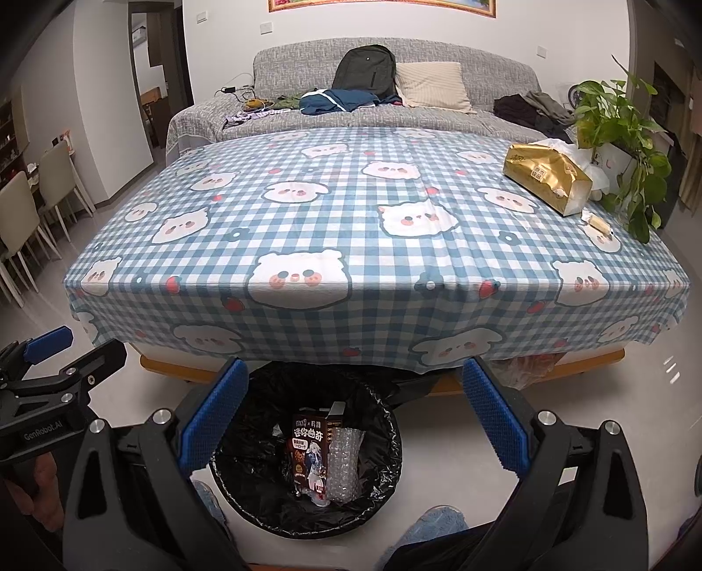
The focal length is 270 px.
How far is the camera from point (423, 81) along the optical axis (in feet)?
3.83

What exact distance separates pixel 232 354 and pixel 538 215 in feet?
1.65

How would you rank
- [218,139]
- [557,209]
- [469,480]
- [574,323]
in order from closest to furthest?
[574,323], [557,209], [469,480], [218,139]

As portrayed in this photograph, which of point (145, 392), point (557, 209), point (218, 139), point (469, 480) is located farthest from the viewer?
point (218, 139)

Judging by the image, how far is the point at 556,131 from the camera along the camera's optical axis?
41.12 inches

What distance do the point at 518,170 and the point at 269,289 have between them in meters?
0.46

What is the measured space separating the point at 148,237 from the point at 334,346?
1.086 feet

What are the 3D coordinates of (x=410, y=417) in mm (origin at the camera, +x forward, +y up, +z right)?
(573, -307, 124)

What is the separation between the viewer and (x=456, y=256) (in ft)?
0.89

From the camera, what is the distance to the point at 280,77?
1273 millimetres

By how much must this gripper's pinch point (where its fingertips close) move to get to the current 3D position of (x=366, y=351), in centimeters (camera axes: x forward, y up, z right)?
(20.7, -4.6, 0.9)

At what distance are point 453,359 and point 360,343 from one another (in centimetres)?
13.2

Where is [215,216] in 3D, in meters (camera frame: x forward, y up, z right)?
(0.347, 0.102, -0.208)

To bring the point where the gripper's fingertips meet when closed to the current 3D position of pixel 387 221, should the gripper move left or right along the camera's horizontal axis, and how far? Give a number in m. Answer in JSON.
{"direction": "right", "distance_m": 0.034}

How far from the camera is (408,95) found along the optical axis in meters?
1.21

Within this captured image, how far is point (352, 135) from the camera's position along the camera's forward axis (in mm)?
594

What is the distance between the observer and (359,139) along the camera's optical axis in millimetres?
565

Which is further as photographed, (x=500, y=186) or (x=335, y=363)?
(x=500, y=186)

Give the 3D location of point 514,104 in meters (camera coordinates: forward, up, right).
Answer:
(1.151, 1.097, 0.948)

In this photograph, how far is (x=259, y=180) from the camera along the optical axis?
1.379ft

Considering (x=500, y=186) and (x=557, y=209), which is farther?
(x=500, y=186)

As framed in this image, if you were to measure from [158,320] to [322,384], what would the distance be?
282 millimetres

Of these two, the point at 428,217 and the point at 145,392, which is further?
the point at 145,392

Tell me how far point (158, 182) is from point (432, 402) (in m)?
0.86

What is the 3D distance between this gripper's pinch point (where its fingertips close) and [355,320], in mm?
155

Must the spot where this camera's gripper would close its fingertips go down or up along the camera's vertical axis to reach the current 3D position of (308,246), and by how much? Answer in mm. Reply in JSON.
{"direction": "up", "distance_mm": 80}

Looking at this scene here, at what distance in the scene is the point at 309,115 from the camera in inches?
40.88
